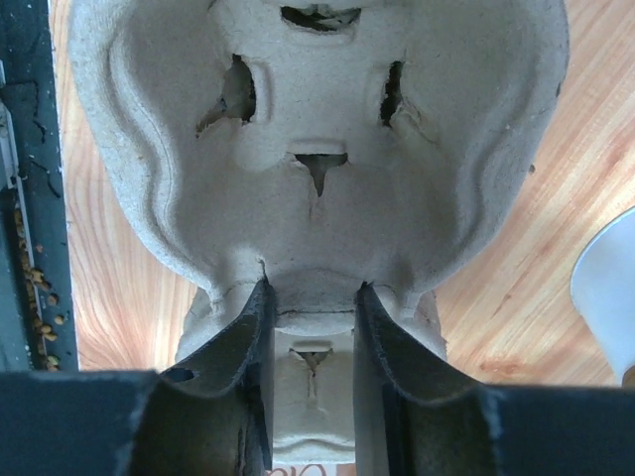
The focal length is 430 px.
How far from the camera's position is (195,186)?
123mm

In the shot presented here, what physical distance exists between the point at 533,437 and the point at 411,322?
0.114 metres

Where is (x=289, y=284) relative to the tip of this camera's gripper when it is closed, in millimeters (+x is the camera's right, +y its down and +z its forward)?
(-9, -5, -16)

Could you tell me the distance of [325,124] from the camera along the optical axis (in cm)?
14.0

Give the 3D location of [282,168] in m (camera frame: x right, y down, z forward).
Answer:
(-0.012, -0.023, 0.144)

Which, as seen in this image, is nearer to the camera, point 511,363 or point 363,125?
point 363,125

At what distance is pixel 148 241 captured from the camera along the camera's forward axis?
0.119 m

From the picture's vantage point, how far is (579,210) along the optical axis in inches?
8.23

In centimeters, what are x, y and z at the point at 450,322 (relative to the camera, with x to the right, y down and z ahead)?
(8.2, 5.2, 26.3)

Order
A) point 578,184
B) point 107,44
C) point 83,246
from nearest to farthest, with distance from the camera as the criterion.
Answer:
point 107,44 → point 578,184 → point 83,246

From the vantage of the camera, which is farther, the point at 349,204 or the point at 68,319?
the point at 68,319

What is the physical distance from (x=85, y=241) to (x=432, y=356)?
0.220 metres

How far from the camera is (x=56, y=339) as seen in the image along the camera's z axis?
1.085 feet

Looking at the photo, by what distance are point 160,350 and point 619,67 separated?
302 mm

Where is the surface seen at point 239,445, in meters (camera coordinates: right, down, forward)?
(-0.012, 0.033, 0.067)

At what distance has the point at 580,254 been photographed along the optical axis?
0.225m

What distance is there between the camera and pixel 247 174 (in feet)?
0.464

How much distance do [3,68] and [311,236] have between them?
18.2 cm

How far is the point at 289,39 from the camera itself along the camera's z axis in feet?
0.407

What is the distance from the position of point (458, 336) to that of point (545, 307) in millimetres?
54

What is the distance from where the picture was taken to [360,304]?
0.407 ft

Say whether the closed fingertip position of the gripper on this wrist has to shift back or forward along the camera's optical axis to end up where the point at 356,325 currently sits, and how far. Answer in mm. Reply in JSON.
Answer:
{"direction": "back", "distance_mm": 19}

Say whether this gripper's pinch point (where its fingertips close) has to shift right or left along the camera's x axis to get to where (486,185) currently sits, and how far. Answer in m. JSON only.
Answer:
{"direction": "right", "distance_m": 0.043}

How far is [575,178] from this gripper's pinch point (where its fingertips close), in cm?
13.9

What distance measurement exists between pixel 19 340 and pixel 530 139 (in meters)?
0.343

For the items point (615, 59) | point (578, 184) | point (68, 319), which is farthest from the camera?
point (68, 319)

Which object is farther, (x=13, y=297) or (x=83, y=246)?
(x=13, y=297)
